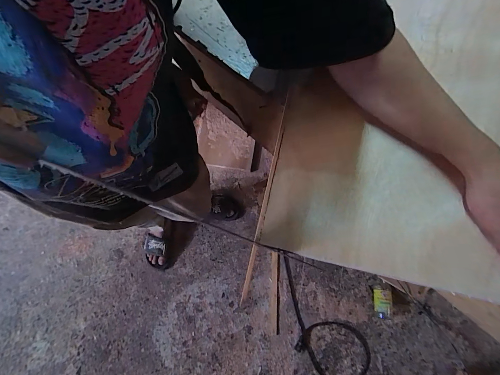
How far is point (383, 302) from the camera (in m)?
0.951
